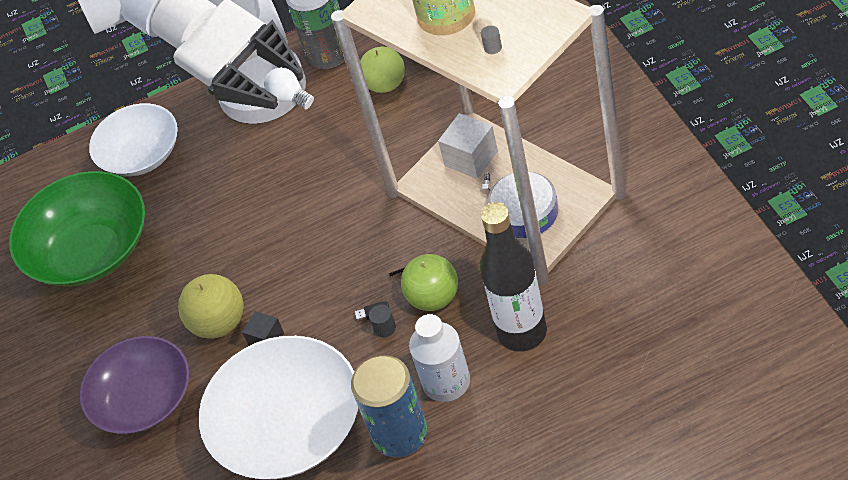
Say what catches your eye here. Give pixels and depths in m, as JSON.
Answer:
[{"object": "bowl", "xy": [278, 407], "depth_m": 1.847}]

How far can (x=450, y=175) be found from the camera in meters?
2.00

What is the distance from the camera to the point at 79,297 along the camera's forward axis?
200.8 cm

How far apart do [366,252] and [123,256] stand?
307mm

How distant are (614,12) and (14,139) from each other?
4.036 feet

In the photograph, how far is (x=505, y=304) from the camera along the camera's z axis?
5.779 ft

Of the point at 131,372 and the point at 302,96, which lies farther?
the point at 131,372

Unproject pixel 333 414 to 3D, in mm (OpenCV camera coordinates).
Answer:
(-106, 205, 1824)

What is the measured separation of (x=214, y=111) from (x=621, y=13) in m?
1.15

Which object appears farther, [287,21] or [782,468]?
[287,21]

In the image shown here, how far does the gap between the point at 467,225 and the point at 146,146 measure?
0.49 meters

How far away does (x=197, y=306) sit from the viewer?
187.8 cm

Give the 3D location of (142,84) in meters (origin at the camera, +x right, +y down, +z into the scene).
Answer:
(-0.574, -0.317, 3.176)

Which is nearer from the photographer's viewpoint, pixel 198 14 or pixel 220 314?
pixel 198 14

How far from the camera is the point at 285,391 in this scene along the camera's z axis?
1.86 metres

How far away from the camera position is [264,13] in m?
2.03

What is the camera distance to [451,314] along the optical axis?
188.8 cm

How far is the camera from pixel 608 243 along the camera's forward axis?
1.91 metres
